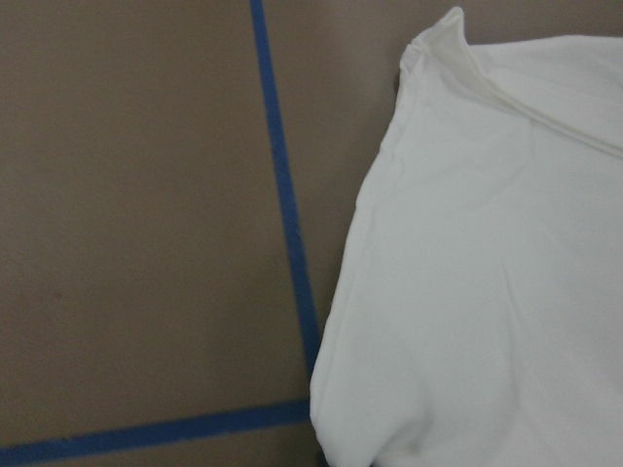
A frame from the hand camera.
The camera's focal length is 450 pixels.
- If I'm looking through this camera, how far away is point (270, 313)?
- 23.7 cm
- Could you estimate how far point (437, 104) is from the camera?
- 29.6 cm
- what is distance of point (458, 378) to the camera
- 22.5 cm
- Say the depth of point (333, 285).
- 24.4 cm
